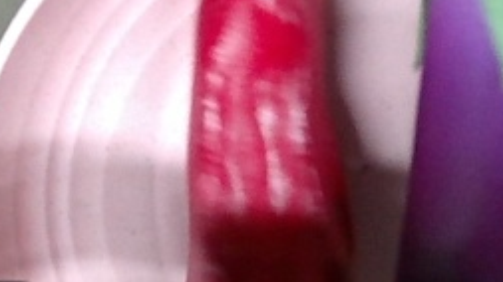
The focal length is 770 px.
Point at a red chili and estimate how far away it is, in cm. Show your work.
Location: (251, 229)
Edge pixels: (190, 224), (350, 243)
Size in pixels = √((350 − 190)² + (243 − 224)²) = 161 px
Physical size ≈ 3.3 cm
Distance = focal length × physical size ÷ size in pixels = 770 × 3.3 ÷ 161 = 15.8 cm
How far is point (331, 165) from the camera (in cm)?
15.6
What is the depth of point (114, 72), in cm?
17.9
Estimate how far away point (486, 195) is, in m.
0.125
